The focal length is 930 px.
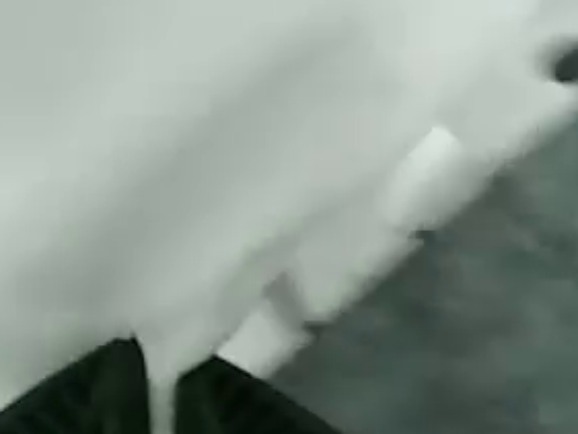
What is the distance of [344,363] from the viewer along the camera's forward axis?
182 millimetres

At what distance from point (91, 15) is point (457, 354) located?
0.094 m

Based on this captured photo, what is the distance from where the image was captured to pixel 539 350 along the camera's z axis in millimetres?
183

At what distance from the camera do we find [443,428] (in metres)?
0.188

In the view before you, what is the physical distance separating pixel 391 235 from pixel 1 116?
7.1 centimetres

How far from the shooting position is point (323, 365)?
7.16 inches

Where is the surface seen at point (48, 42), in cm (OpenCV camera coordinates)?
(-3.9, -2.8, 14.8)

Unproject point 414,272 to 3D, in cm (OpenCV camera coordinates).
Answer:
(2.3, 1.0, 17.6)

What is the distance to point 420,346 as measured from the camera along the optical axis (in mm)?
182

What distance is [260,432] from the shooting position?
0.366 feet

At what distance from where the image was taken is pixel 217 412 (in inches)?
4.59

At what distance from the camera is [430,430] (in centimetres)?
18.8

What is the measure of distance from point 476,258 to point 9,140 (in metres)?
0.087

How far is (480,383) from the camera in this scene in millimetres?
185

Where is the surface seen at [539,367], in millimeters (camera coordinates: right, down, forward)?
(48, 29, 185)
